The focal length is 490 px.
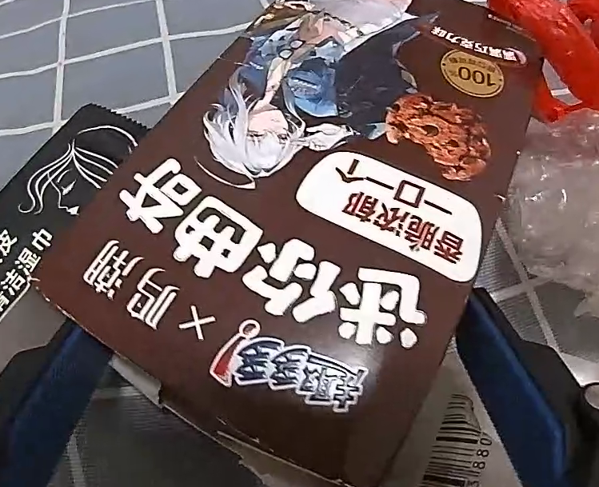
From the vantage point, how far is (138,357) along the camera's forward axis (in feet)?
0.294

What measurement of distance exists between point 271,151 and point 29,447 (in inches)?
3.11

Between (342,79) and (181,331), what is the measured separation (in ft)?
0.239

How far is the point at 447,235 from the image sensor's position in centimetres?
10.2

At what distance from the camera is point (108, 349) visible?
0.094 m

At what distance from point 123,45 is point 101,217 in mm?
135

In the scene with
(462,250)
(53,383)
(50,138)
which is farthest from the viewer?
(50,138)

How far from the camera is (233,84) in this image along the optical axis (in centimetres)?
11.8

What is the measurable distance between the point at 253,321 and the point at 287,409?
1.8 centimetres

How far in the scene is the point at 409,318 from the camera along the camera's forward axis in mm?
94

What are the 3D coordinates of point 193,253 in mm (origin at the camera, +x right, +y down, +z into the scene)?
(-21, 2, 98)

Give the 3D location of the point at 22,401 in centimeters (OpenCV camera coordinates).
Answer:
(-4.6, 2.9, 7.2)

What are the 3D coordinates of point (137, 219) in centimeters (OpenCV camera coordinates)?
(-3.4, -0.5, 10.1)

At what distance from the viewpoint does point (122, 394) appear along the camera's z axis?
5.16 inches

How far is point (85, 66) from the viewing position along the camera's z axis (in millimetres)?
194

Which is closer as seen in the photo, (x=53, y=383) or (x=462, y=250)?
(x=53, y=383)

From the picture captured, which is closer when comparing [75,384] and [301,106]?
[75,384]

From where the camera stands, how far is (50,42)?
0.202 meters

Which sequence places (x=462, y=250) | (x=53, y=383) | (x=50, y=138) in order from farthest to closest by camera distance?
(x=50, y=138), (x=462, y=250), (x=53, y=383)

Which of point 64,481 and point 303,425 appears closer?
point 303,425

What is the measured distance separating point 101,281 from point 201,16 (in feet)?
0.543

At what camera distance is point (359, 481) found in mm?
82
